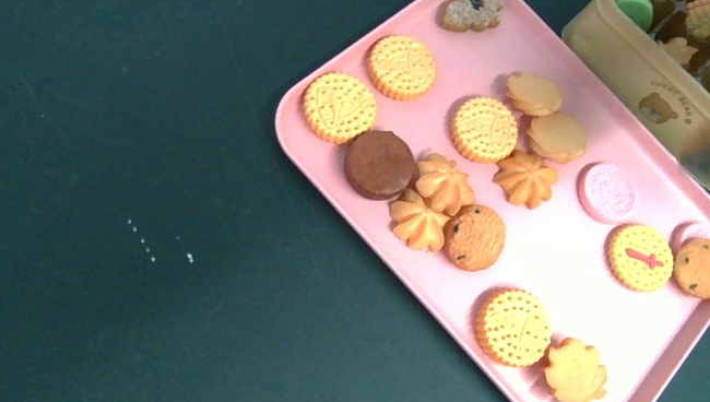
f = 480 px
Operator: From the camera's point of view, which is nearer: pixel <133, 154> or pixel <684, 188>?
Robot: pixel <133, 154>
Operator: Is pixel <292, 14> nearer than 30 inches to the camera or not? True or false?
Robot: true
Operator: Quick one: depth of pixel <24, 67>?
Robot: 11.8 inches
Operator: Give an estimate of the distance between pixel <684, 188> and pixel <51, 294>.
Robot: 16.8 inches
